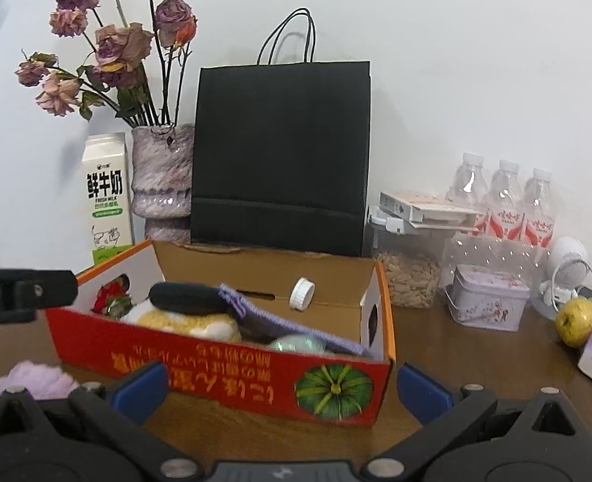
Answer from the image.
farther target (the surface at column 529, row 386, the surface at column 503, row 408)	the surface at column 529, row 386
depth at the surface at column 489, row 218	47 centimeters
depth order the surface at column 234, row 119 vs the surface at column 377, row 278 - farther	the surface at column 234, row 119
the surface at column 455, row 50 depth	46 centimeters
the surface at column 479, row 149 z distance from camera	49 centimeters
